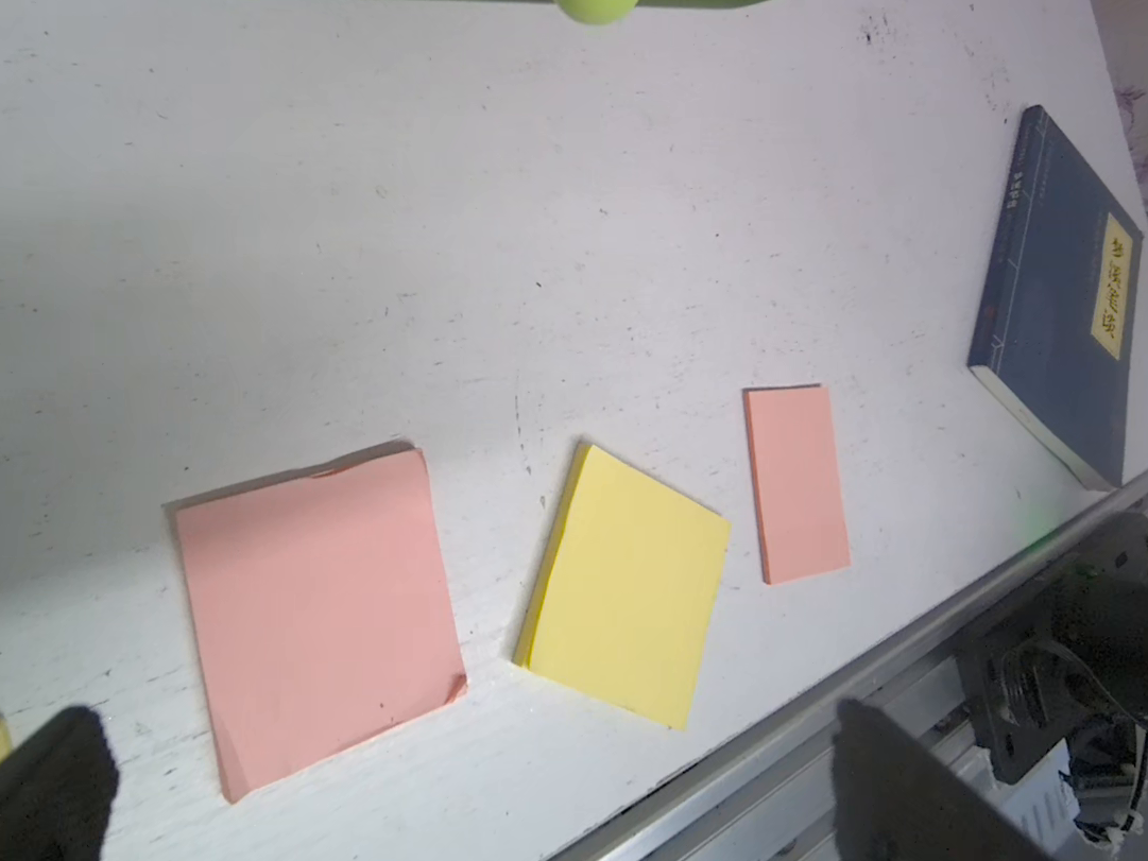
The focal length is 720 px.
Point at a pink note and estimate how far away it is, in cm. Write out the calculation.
Location: (318, 583)
Endpoints: (199, 649), (449, 601)
Span in pixels = √((449 − 199)² + (649 − 601)²) = 255 px
Real span ≈ 7.5 cm
Depth = focal length × real span / span in pixels = 720 × 7.5 / 255 = 21.2 cm
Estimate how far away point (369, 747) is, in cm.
22.2
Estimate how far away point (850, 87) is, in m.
0.38
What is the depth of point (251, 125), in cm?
23.0
